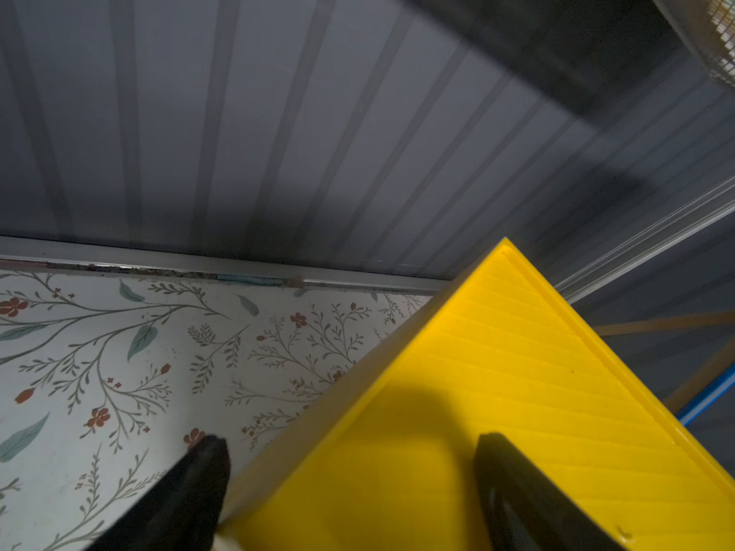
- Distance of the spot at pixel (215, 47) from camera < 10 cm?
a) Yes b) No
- b
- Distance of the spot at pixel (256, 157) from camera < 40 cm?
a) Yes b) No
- a
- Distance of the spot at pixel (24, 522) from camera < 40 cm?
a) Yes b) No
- a
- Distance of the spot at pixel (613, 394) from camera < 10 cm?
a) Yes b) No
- b
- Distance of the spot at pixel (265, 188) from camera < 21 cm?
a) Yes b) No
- b
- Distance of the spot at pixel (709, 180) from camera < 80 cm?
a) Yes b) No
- a
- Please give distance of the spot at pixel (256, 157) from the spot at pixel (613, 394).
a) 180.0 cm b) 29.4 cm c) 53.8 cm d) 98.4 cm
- b
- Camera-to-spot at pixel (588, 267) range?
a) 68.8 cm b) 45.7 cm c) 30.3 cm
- a
